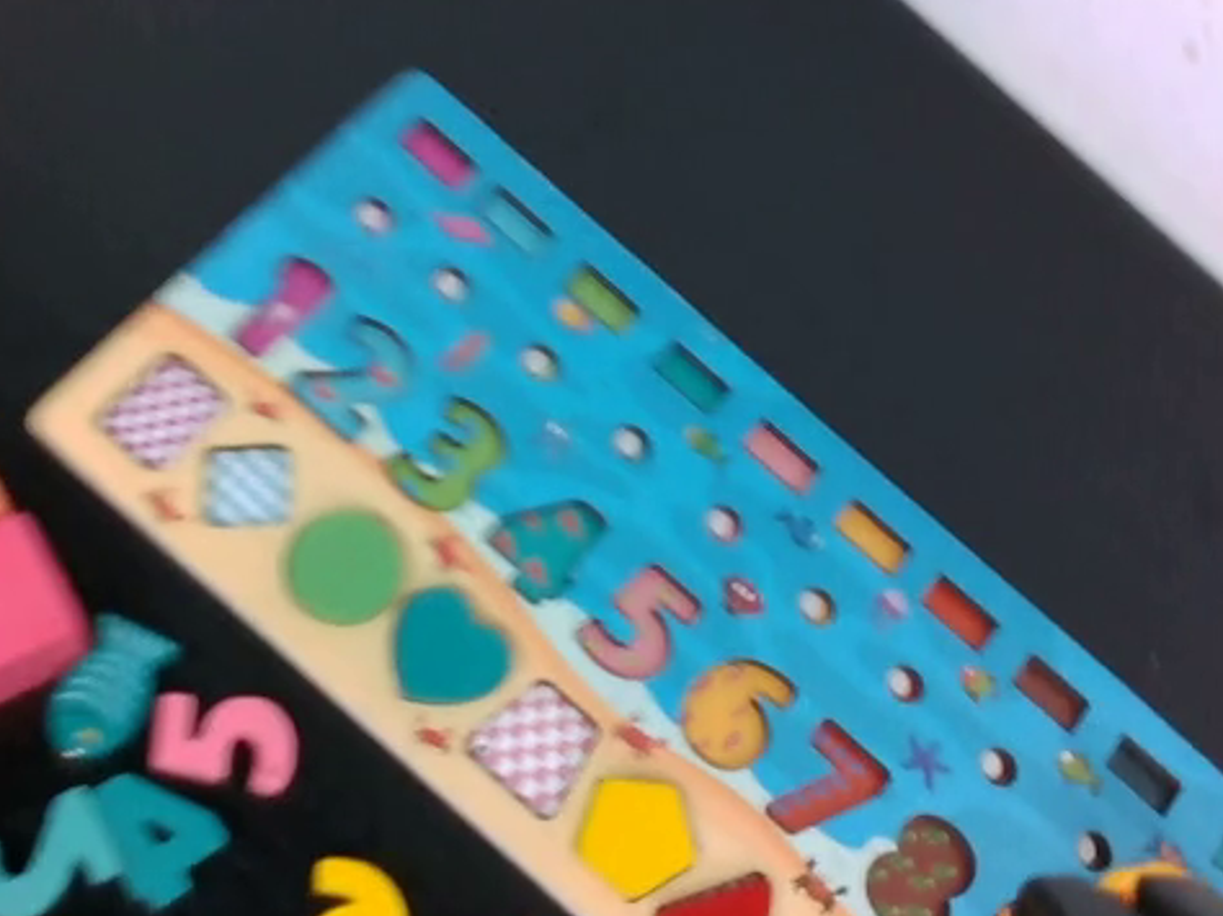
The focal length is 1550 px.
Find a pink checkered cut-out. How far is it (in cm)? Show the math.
Position in the image: (532, 746)
Opposite edges: (503, 785), (578, 710)
Span in pixels = sqrt((578 - 503)^2 + (785 - 710)^2) = 106 px
Real span ≈ 3.3 cm
Depth = focal length * real span / span in pixels = 1550 * 3.3 / 106 = 48.3 cm
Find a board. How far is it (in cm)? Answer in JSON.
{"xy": [739, 703], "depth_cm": 49.0}
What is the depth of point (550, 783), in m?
0.466
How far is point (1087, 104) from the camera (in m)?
0.581
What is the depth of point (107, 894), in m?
0.427
